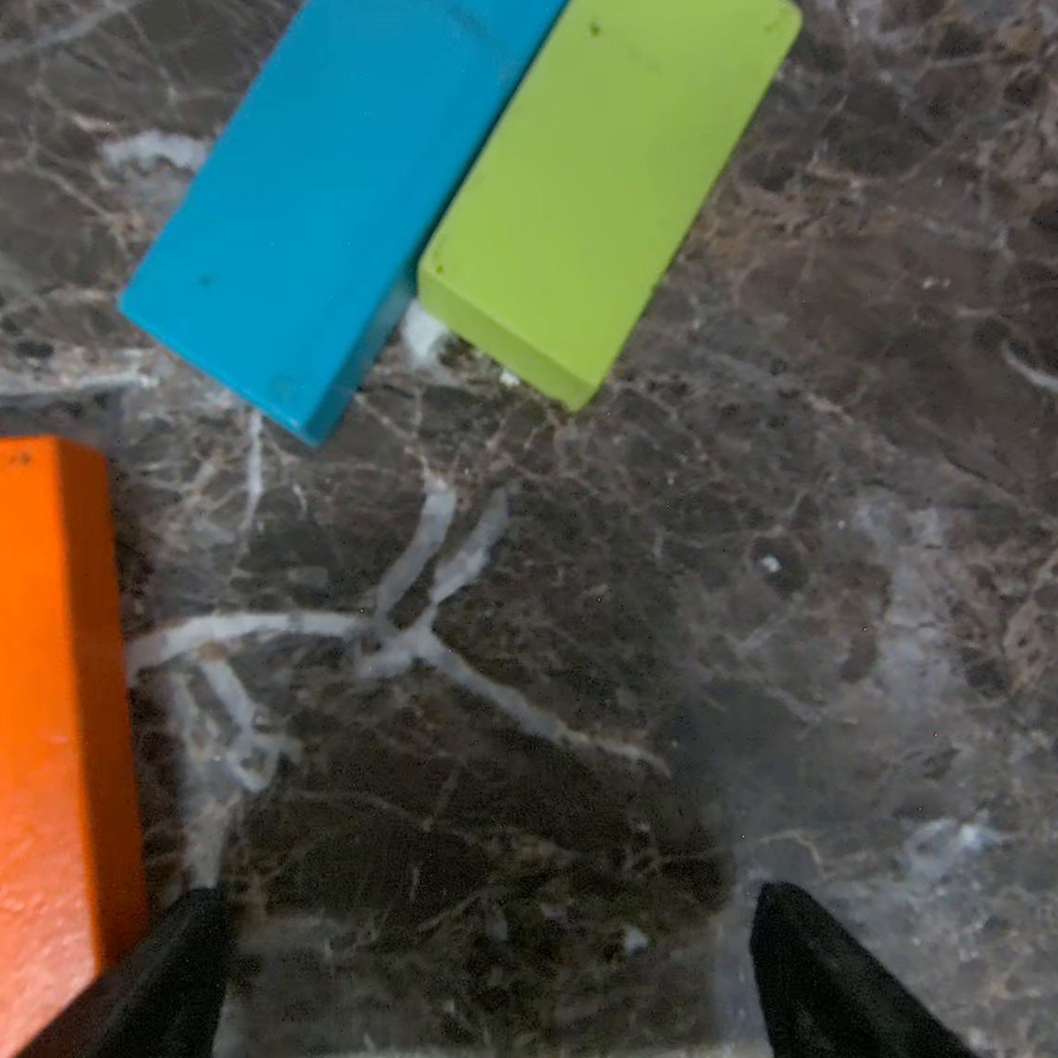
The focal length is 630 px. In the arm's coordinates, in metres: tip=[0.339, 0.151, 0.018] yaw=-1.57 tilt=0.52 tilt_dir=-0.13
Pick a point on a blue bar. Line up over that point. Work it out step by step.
Blue bar: pixel (276, 278)
Spot straight below the gripper: (482, 895)
Error right in the picture ≈ -0.031 m
Error up in the picture ≈ 0.084 m
Picture right, in the arm's axes = (cos(yaw), sin(yaw)) = (cos(-1.57), sin(-1.57)) = (0.001, -1.000)
Picture up, in the arm's axes = (-sin(yaw), cos(yaw)) = (1.000, 0.001)
Move = error right × picture right + error up × picture up = -0.031 × (0.001, -1.000) + 0.084 × (1.000, 0.001) = (0.084, 0.031) m
New position = tip + move = (0.339, 0.151) + (0.084, 0.031) = (0.423, 0.182) m
Distance to move = √(0.084² + 0.031²) = 0.090 m
Lined up to begin with (within 0.02 m)? 0.090 ≥ 0.02, so no
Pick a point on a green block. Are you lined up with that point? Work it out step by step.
Green block: pixel (569, 220)
Spot straight below the gripper: (482, 895)
Error right in the picture ≈ 0.010 m
Error up in the picture ≈ 0.094 m
Picture right, in the arm's axes = (cos(yaw), sin(yaw)) = (cos(-1.57), sin(-1.57)) = (0.001, -1.000)
Picture up, in the arm's axes = (-sin(yaw), cos(yaw)) = (1.000, 0.001)
Move = error right × picture right + error up × picture up = 0.010 × (0.001, -1.000) + 0.094 × (1.000, 0.001) = (0.094, -0.010) m
New position = tip + move = (0.339, 0.151) + (0.094, -0.010) = (0.433, 0.141) m
Distance to move = √(0.094² + (-0.010)²) = 0.095 m
Lined up (within 0.02 m)? 0.095 ≥ 0.02, so no
